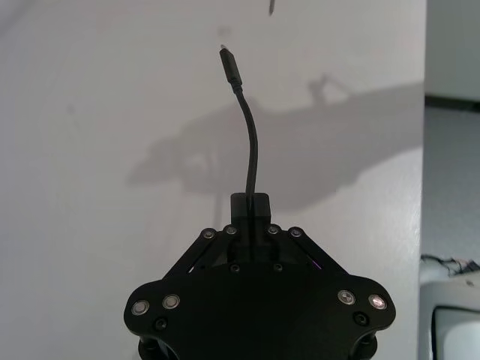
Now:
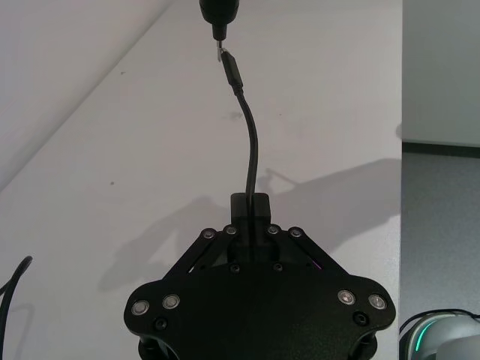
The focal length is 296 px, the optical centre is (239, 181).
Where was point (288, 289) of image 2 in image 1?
on the gripper
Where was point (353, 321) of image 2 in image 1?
on the gripper
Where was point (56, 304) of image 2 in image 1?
out of view
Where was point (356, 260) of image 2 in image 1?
[374, 180]
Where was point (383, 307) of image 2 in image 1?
on the gripper
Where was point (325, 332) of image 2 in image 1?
on the gripper
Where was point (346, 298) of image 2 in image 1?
on the gripper
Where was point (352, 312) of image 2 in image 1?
on the gripper
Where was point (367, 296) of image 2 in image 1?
on the gripper
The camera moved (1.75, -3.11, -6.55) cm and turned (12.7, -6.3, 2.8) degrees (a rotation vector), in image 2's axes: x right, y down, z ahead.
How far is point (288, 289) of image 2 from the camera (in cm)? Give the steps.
Match in image 1: it moves with the camera, so can't triangulate
Estimated depth ~ 11.2 cm
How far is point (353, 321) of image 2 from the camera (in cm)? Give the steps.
Match in image 1: it moves with the camera, so can't triangulate
Estimated depth ~ 10.2 cm
